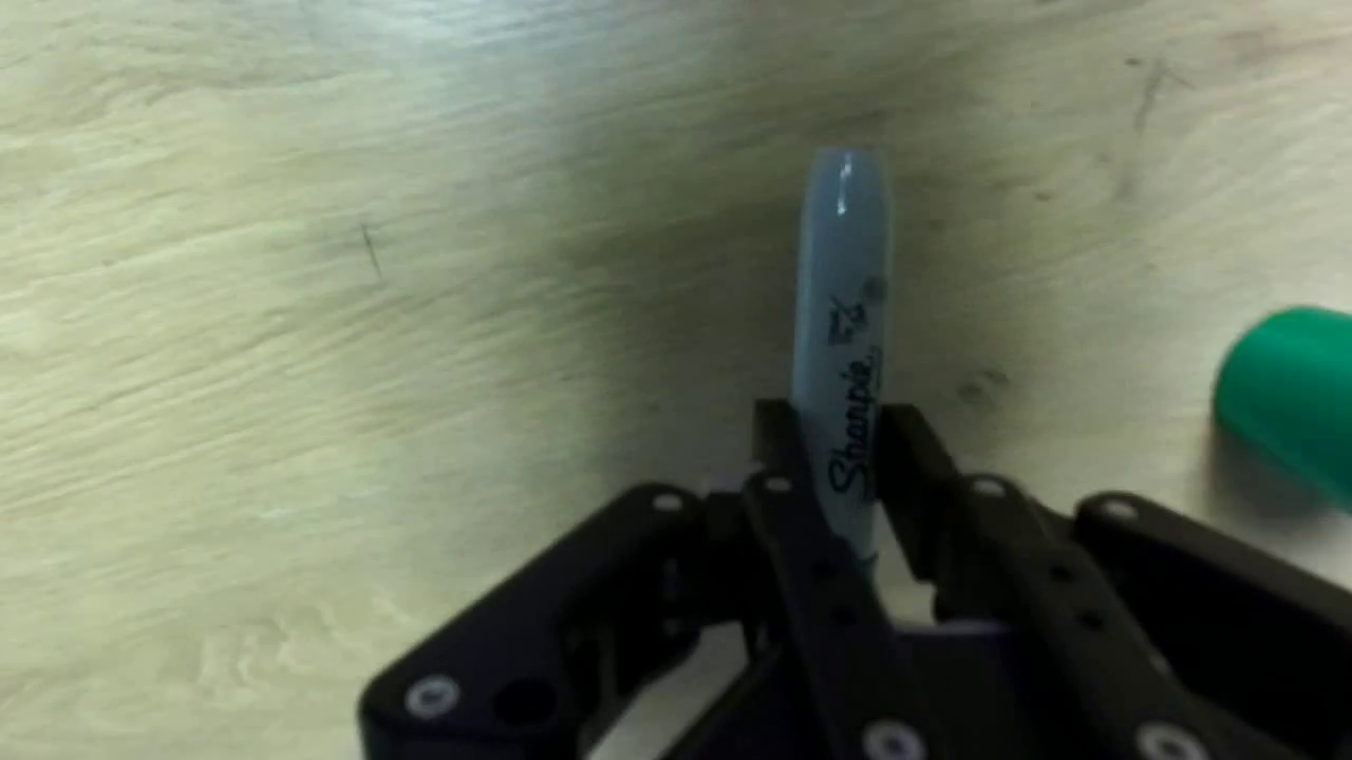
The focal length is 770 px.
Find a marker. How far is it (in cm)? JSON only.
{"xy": [847, 207], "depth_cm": 15.7}
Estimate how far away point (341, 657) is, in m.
0.27
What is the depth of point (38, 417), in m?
0.23
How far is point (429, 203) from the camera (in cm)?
21.8
